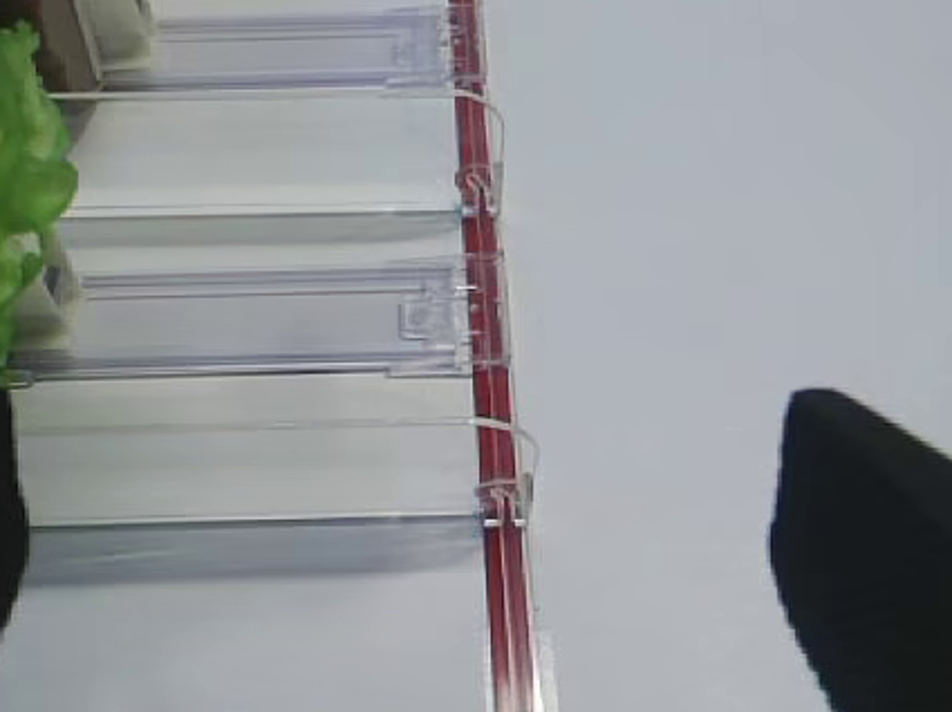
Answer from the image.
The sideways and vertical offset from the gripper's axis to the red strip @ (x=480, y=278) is 2.5 centimetres right and 7.5 centimetres down.
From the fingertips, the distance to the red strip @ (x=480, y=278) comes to 21.9 centimetres.
